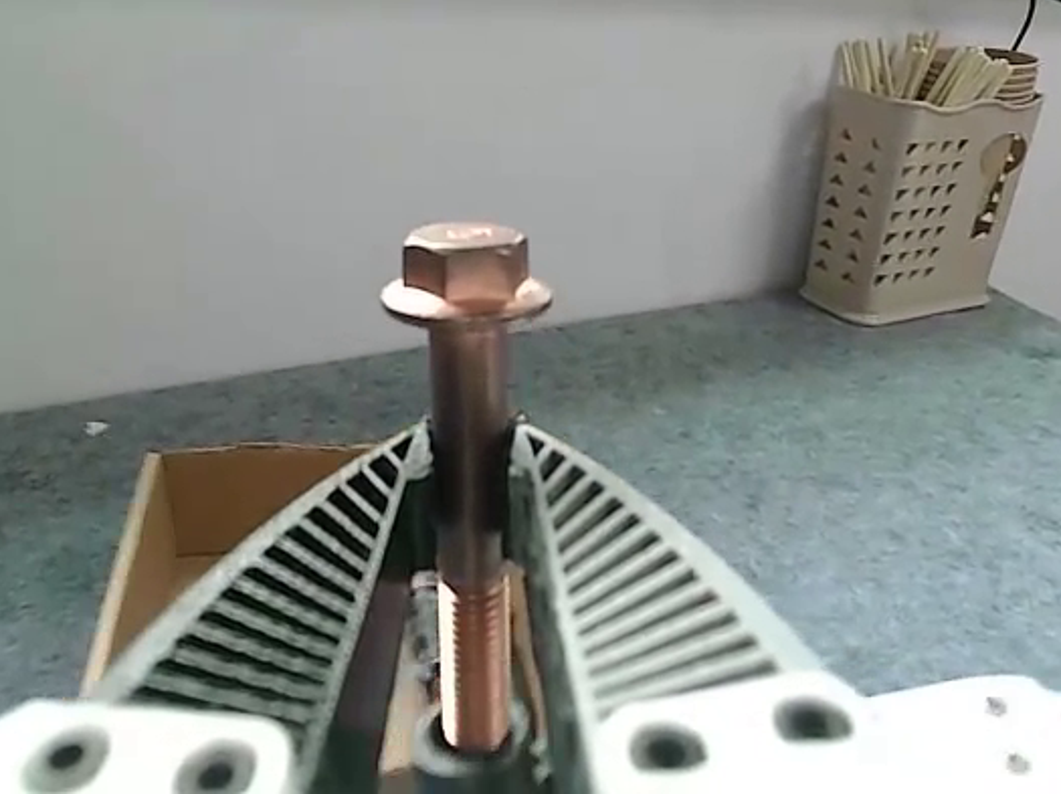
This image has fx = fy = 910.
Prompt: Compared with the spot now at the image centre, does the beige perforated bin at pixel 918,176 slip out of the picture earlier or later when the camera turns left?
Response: earlier

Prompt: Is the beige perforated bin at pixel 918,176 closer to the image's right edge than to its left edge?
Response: yes

